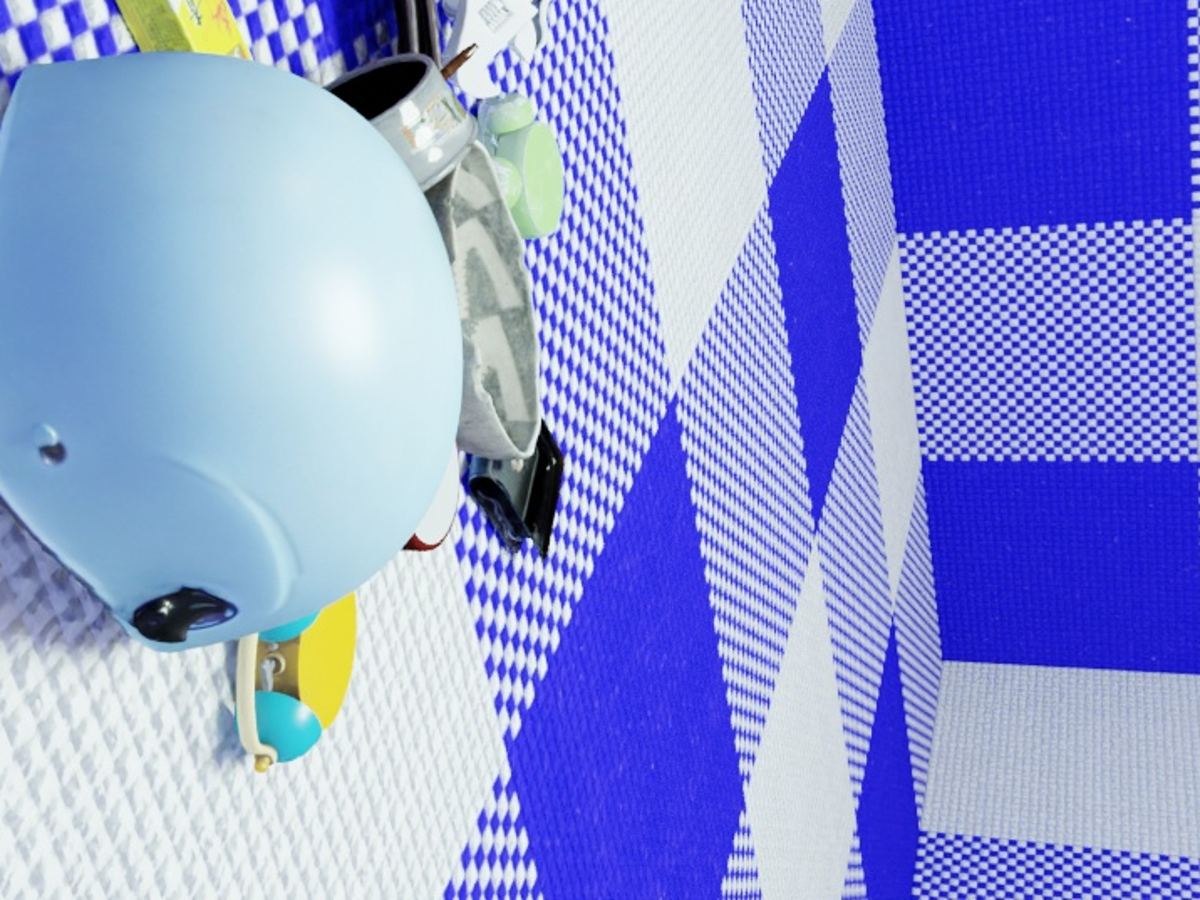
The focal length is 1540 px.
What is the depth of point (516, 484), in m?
1.038
